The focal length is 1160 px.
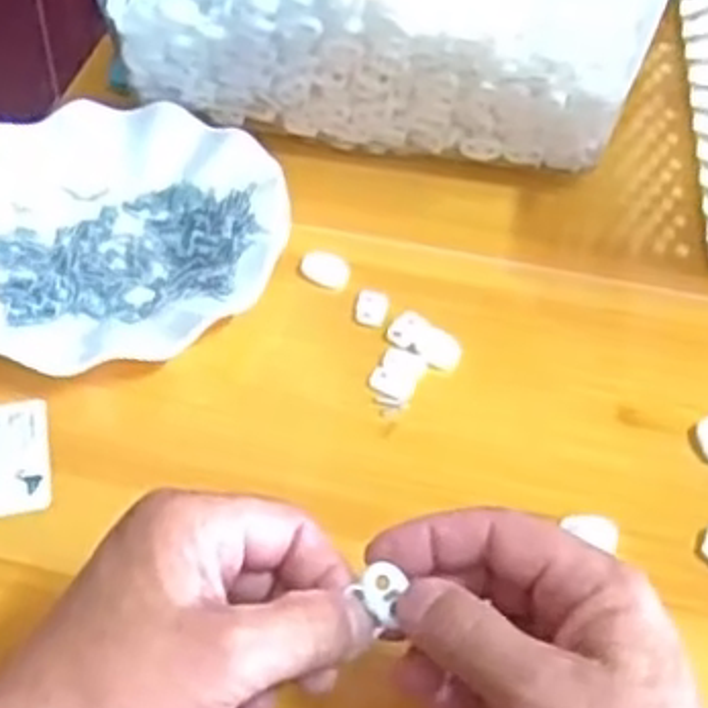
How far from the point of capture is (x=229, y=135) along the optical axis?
1.996 ft

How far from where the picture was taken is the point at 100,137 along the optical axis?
0.62 metres

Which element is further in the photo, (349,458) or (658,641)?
(349,458)

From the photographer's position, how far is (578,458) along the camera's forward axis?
50.0cm

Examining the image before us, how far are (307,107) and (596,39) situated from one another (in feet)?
0.49

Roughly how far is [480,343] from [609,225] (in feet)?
0.36

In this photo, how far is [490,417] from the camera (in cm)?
51.4

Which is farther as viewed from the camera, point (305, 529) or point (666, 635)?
point (305, 529)

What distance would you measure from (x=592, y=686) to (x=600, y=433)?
0.618 feet

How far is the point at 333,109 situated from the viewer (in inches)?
23.83

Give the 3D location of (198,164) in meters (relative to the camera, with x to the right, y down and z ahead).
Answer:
(-0.082, -0.100, 0.609)

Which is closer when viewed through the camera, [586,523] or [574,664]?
[574,664]

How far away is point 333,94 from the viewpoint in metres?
0.60

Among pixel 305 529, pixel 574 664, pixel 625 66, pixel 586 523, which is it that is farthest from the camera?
pixel 625 66

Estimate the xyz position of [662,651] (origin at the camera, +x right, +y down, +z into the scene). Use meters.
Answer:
(0.091, 0.089, 0.350)

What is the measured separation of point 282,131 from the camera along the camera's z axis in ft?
2.05

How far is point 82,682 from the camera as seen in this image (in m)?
0.33

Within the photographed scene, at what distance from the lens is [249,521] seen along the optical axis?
1.244 ft

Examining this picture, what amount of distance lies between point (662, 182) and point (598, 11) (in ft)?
0.31

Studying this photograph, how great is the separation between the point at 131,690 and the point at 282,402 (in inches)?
8.08

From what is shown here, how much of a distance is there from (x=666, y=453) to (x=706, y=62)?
280 mm

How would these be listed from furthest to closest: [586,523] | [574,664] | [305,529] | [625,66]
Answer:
[625,66]
[586,523]
[305,529]
[574,664]

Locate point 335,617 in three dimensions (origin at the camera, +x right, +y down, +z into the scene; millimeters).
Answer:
(-6, 82, 364)
